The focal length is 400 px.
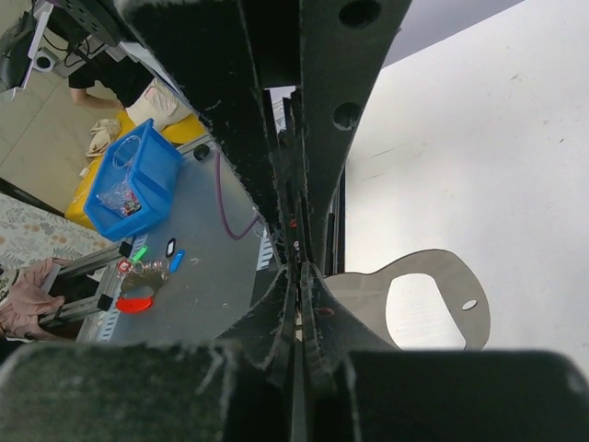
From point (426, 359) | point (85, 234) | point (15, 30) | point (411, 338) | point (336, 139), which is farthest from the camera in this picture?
point (85, 234)

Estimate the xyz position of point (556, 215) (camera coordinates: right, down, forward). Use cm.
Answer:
(26.6, -0.5, 39.4)

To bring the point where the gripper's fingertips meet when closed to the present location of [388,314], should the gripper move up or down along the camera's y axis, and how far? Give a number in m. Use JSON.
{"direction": "down", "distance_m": 0.086}

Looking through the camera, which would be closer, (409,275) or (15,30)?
(409,275)

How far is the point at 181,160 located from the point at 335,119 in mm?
902

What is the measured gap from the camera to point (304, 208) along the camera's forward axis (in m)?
0.131

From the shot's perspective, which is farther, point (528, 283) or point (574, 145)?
point (574, 145)

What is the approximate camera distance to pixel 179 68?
3.40 inches

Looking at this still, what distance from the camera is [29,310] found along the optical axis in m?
0.892

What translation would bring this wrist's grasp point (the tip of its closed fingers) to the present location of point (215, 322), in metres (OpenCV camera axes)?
(-0.119, 0.133, 0.446)

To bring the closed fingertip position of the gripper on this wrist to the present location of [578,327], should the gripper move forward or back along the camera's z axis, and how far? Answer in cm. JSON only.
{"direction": "forward", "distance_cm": 18.4}

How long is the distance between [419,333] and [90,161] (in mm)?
2807

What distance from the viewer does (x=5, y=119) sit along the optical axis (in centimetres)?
238.4

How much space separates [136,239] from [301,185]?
82.2cm

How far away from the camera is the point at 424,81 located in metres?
0.621

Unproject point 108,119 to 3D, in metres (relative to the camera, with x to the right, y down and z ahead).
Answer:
(-1.325, -0.724, 2.846)

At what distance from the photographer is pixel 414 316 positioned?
1.386 ft

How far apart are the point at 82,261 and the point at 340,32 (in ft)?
3.274

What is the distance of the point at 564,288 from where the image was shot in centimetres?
35.5

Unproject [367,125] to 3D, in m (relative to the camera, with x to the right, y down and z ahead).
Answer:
(0.119, -0.154, 0.642)

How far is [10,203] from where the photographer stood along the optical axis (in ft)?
7.349

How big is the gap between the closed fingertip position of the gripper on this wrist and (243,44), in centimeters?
8.8

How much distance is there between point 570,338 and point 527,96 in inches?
12.18

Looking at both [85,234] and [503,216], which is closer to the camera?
[503,216]

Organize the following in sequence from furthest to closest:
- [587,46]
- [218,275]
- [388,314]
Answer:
[218,275], [587,46], [388,314]

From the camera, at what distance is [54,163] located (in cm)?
255.2
